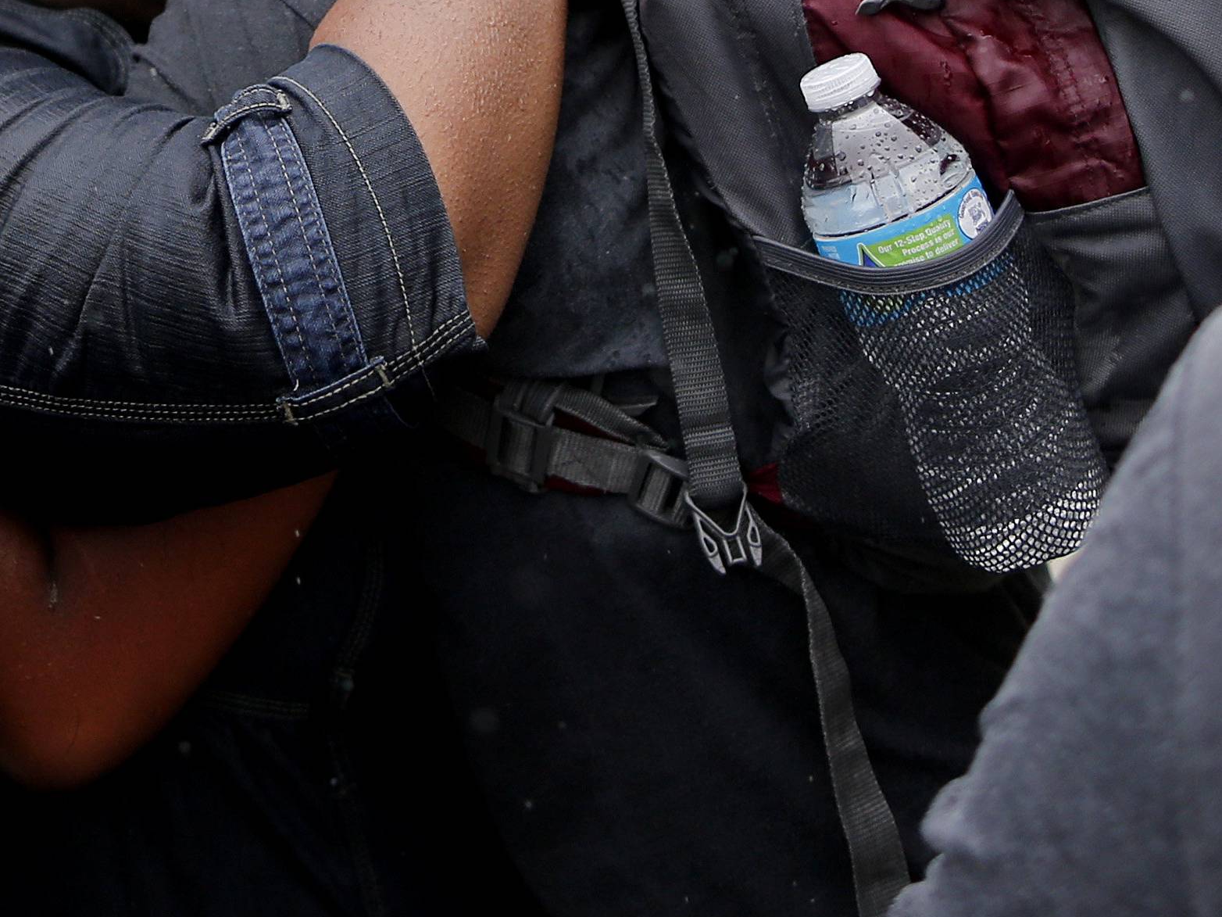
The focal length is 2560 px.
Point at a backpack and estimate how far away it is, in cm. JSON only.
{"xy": [1022, 44], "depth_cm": 100.5}
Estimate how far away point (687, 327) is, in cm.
103.3
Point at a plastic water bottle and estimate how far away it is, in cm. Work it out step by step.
Location: (884, 173)
Opposite edges: (812, 69), (940, 259)
Span in the image = √((940 - 812)² + (259 - 69)²) = 229 px
True span ≈ 8.9 cm
Distance from the camera = focal length × true span / span in the image = 2560 × 8.9 / 229 = 99.5 cm
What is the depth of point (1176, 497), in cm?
67.7
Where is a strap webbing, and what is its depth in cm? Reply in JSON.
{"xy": [771, 549], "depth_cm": 105.8}
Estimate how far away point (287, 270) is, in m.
0.917
